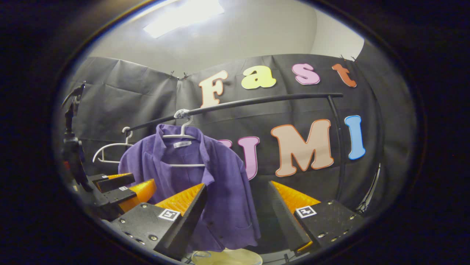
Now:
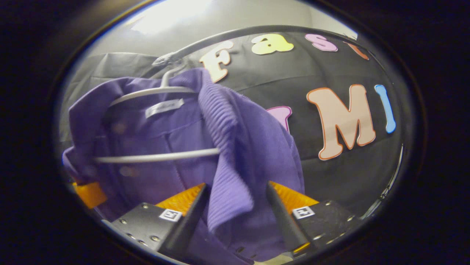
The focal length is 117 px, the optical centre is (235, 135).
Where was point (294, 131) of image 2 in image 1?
[260, 155]
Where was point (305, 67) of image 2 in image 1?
[279, 104]
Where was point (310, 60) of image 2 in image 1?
[285, 97]
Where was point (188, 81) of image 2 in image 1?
[194, 134]
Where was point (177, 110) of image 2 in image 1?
[188, 146]
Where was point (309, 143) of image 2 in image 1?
[272, 164]
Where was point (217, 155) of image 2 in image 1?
[204, 167]
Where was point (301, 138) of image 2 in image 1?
[263, 159]
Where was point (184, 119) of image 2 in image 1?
[191, 150]
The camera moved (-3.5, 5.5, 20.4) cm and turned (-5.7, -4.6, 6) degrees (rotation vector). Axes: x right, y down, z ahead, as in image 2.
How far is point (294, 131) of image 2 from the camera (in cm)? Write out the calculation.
Same point in image 1: (260, 155)
Lens distortion: too large to triangulate
Depth ≈ 39.3 cm
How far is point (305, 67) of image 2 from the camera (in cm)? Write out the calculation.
Same point in image 1: (279, 104)
Lens distortion: too large to triangulate
Depth ≈ 36.1 cm
